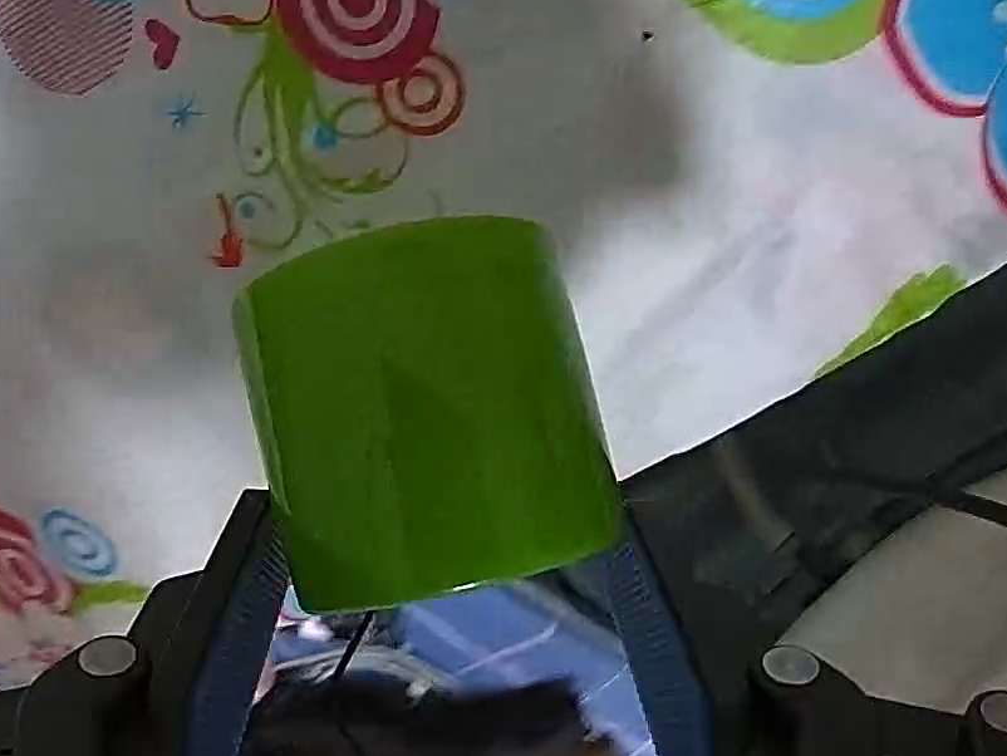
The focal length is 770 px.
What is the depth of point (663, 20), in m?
0.134
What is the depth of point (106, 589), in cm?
22.6
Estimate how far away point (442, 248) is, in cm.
9.6
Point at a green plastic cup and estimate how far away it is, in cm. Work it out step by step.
Position in the image: (416, 367)
Edge pixels: (380, 230), (467, 586)
Size in the image = sqrt((467 - 380)^2 + (586 - 230)^2) = 366 px
Physical size: about 4.5 cm
Depth = focal length * physical size / size in the image = 770 * 4.5 / 366 = 9.5 cm
